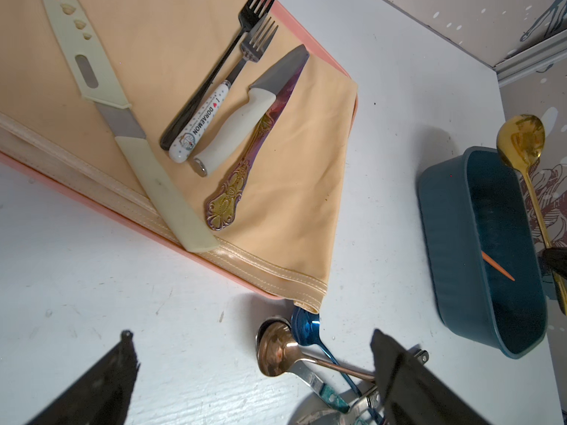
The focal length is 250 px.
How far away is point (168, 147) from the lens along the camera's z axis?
0.617 feet

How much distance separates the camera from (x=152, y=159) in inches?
6.94

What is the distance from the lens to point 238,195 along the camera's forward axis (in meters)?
0.217

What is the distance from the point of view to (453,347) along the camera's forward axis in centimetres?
38.1

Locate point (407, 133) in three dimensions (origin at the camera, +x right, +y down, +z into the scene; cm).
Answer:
(18.2, -11.1, 39.4)

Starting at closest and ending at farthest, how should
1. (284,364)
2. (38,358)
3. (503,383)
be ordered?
(38,358) → (284,364) → (503,383)

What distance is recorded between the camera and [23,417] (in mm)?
132

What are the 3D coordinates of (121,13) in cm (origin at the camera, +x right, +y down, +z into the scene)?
(-13.1, -15.1, 18.4)

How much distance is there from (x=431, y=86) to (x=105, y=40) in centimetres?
48.2

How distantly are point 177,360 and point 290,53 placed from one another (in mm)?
297

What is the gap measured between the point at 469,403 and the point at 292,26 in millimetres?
516

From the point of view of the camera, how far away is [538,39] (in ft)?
2.061

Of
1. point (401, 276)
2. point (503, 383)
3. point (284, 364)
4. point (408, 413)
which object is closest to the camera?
point (408, 413)

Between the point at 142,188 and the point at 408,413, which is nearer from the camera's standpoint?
the point at 408,413

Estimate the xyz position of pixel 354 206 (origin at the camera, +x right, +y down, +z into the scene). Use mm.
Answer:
(82, -8, 310)

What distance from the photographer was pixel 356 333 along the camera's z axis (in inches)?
11.13

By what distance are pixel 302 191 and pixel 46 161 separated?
8.10 inches

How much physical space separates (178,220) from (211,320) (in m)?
0.081

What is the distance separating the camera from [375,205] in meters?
0.331

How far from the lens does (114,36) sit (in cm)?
17.8

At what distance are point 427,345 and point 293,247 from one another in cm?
24.5

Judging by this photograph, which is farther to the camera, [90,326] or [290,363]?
[290,363]
